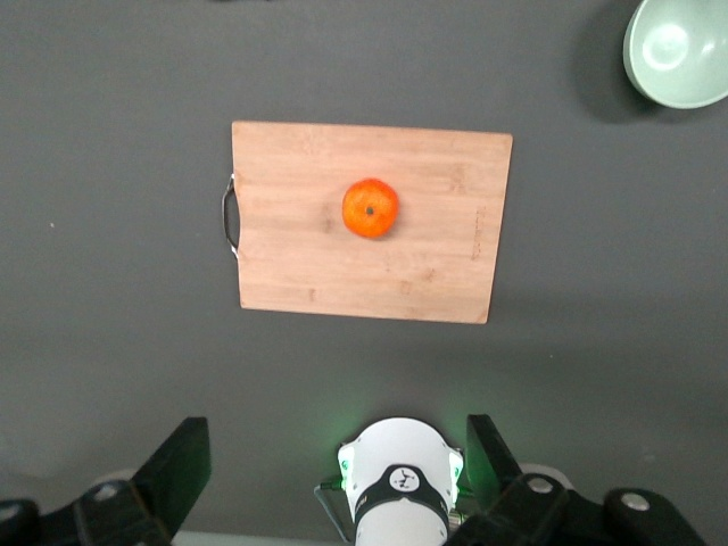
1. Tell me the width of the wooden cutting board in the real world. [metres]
0.322 m
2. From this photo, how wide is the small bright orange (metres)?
0.062 m
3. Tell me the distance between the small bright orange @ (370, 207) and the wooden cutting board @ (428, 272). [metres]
0.128 m
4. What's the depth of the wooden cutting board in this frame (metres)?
0.562 m
